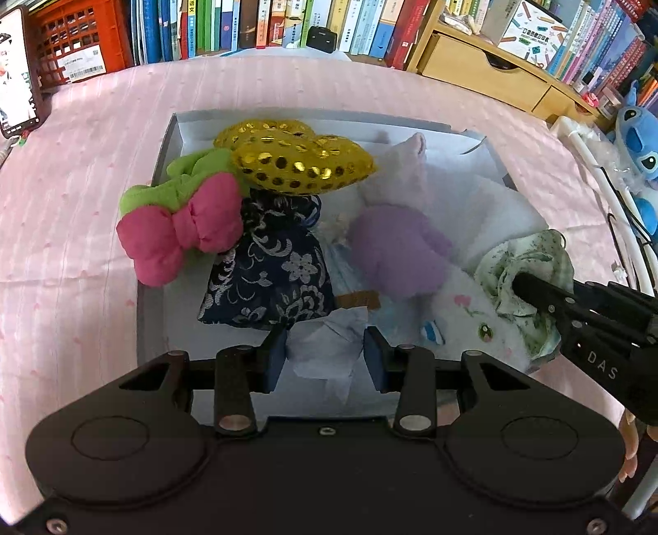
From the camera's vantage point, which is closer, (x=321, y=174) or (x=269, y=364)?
(x=269, y=364)

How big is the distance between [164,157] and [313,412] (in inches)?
7.65

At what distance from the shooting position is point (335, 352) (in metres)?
0.140

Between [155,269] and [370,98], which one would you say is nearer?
[155,269]

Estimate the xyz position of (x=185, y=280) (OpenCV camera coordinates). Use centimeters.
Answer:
(-9.1, 1.4, 18.2)

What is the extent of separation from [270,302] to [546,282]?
0.571 feet

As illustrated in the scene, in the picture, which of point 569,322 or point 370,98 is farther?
point 370,98

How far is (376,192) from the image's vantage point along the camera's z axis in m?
0.207

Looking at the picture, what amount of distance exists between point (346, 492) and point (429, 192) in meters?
0.205

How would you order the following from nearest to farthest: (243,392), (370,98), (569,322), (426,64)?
(243,392)
(569,322)
(370,98)
(426,64)

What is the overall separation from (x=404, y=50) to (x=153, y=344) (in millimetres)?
430

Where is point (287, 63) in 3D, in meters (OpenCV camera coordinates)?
(-0.048, -0.237, 0.316)

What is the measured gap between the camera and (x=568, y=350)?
12.4cm

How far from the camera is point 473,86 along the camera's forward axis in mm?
370

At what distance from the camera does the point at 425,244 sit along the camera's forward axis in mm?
185

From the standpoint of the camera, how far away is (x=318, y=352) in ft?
0.457

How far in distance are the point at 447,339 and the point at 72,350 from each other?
0.241 metres

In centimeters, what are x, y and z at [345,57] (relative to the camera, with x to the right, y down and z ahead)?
(2.6, -28.0, 36.0)

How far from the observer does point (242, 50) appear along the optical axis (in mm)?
329

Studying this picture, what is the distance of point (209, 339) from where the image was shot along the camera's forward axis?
16.9cm

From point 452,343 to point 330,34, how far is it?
0.402 meters

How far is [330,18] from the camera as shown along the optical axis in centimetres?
32.2

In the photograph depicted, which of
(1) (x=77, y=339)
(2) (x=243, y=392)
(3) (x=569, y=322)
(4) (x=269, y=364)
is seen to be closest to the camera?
(2) (x=243, y=392)
